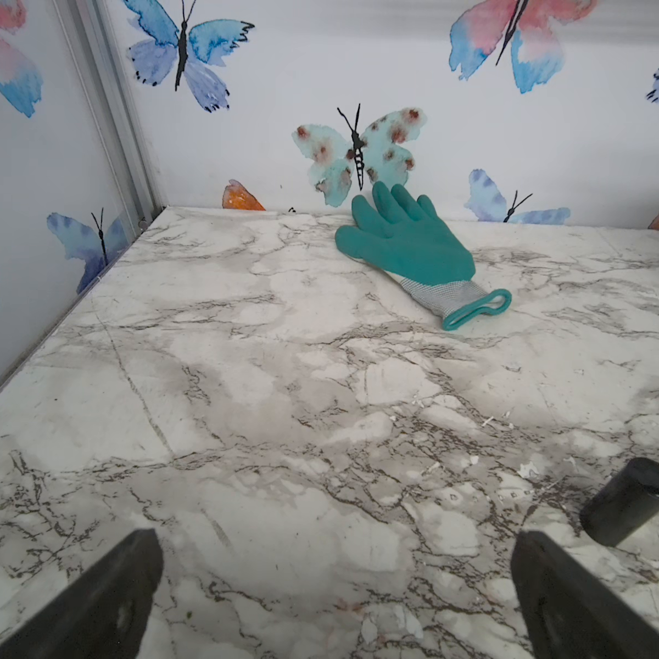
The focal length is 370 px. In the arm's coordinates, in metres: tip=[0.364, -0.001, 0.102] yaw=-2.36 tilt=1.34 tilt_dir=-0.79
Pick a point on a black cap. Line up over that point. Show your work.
Black cap: at (641, 490)
Where the gripper would land: (330, 645)
Gap right in the image ≈ 0.130 m
Gap up in the image ≈ 0.040 m
Image right, in the arm's axes = (cos(yaw), sin(yaw)) = (cos(-2.36), sin(-2.36)) = (-0.710, -0.704)
Image up, in the arm's axes = (-sin(yaw), cos(yaw)) = (0.704, -0.710)
Move = gap right × image right + gap up × image up = 0.130 × (-0.710, -0.704) + 0.040 × (0.704, -0.710) = (-0.064, -0.120) m
Target = tip + move = (0.364, -0.001) + (-0.064, -0.120) = (0.300, -0.121) m
Length of the move = √((-0.064)² + (-0.120)²) = 0.136 m
Lined up already (within 0.02 m)? 0.136 ≥ 0.02, so no
